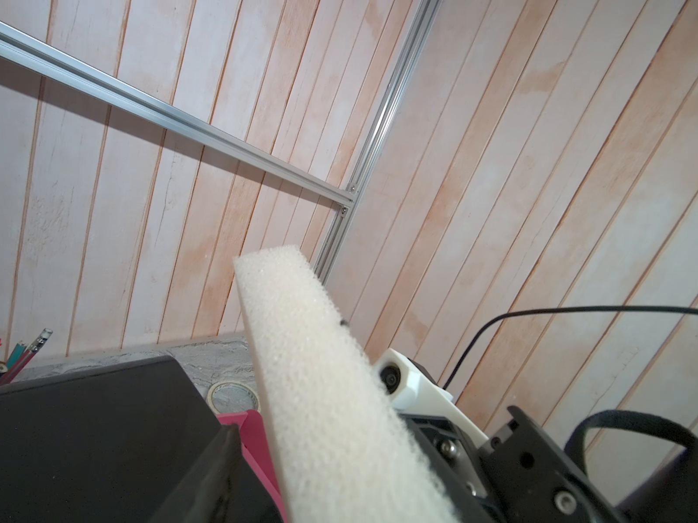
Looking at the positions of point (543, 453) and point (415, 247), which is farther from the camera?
point (415, 247)

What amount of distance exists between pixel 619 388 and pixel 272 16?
82.2 cm

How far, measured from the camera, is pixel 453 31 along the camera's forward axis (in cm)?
71.1

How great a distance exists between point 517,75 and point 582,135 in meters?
0.171

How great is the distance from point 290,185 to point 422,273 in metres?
0.360

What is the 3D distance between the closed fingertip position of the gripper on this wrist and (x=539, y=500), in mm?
87

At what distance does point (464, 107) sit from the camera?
692 mm

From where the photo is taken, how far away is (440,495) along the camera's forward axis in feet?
0.210

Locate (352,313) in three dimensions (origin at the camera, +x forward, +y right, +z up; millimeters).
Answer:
(799, 6, -132)

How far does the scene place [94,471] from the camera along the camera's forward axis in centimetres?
14.2

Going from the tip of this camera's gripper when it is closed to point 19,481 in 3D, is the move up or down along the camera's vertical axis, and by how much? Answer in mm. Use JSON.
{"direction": "down", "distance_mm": 48}

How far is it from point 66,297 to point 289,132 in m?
0.467

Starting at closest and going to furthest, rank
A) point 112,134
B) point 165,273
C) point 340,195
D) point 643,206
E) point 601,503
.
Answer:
point 601,503 < point 112,134 < point 165,273 < point 643,206 < point 340,195

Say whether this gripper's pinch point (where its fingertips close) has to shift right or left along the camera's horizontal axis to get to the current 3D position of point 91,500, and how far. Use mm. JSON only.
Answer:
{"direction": "left", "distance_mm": 119}

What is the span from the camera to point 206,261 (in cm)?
55.3

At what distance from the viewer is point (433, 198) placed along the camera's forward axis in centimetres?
71.3

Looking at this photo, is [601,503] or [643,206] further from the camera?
[643,206]

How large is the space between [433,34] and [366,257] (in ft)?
1.720

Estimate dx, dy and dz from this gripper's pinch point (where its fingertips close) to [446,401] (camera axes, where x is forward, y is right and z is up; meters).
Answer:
(0.084, 0.067, -0.025)

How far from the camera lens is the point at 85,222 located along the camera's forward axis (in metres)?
0.381

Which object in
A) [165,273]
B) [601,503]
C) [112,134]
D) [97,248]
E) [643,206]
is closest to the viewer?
[601,503]

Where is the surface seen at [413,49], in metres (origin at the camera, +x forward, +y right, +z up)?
(0.733, 0.150, 0.475)

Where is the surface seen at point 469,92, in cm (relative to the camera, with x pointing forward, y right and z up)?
(68.8, 26.1, 34.9)

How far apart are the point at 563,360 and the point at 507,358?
0.088 metres

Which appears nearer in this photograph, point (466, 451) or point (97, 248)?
point (466, 451)

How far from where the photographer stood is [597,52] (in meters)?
0.587

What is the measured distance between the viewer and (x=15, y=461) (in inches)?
5.08
